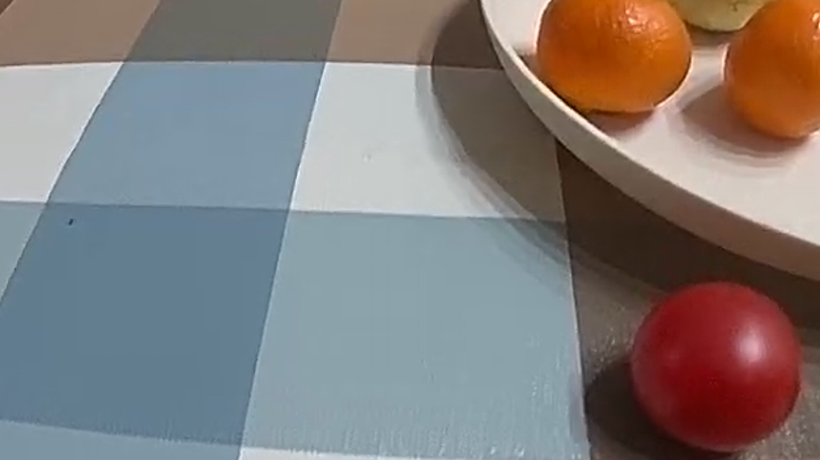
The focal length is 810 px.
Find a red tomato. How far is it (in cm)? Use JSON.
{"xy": [717, 352], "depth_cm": 13.4}
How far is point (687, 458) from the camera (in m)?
0.148
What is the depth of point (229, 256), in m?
0.179
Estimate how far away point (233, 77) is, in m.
0.228
